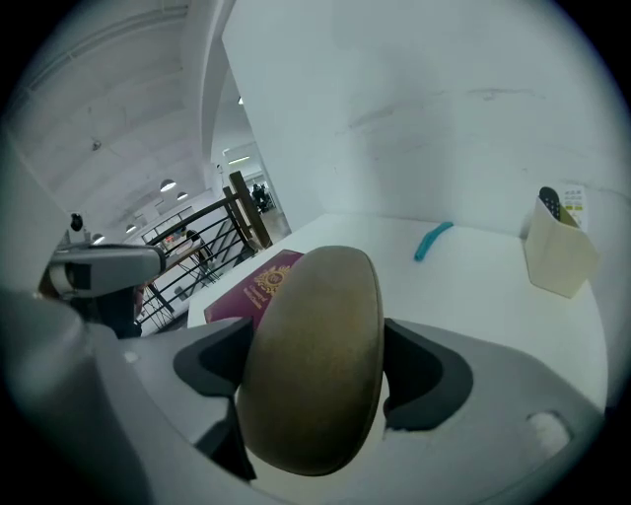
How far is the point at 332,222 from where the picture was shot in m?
0.511

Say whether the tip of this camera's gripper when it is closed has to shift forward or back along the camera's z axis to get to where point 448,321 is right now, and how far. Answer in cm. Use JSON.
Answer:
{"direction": "forward", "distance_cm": 3.2}

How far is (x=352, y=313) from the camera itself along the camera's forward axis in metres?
0.070

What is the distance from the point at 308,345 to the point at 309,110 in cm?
60.4

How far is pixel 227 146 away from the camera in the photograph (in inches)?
119.21

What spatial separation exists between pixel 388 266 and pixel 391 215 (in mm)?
214

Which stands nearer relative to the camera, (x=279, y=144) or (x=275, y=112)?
(x=275, y=112)

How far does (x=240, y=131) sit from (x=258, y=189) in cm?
189.3

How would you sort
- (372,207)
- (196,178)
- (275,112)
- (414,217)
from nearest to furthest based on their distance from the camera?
1. (414,217)
2. (372,207)
3. (275,112)
4. (196,178)

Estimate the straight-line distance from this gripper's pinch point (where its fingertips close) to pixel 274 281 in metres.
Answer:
0.157

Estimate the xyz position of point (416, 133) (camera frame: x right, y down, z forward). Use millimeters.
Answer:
(218, -251, 238)

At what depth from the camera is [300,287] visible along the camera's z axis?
0.089m

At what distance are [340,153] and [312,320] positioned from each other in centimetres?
48.6

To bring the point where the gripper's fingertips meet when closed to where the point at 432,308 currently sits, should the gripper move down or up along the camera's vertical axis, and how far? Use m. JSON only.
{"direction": "down", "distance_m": 0.026}

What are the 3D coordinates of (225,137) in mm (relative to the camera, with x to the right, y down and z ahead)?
(-2282, -2808, 2882)

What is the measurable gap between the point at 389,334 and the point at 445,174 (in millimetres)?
360

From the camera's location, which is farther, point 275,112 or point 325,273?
point 275,112

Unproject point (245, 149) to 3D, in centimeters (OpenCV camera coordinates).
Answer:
(-187.1, -266.6, 333.2)

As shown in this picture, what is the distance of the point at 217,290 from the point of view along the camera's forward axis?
369 mm

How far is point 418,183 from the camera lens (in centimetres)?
29.9

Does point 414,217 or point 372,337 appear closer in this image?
point 372,337

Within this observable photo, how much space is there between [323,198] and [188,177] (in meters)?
5.264

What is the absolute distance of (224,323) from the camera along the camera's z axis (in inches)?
2.82

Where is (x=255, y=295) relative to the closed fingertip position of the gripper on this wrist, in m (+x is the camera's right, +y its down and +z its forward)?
(-0.093, 0.024, 0.126)

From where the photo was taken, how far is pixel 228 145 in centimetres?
302.5

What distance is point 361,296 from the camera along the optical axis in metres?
0.079

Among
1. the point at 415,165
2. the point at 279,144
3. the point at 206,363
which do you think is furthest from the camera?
the point at 279,144
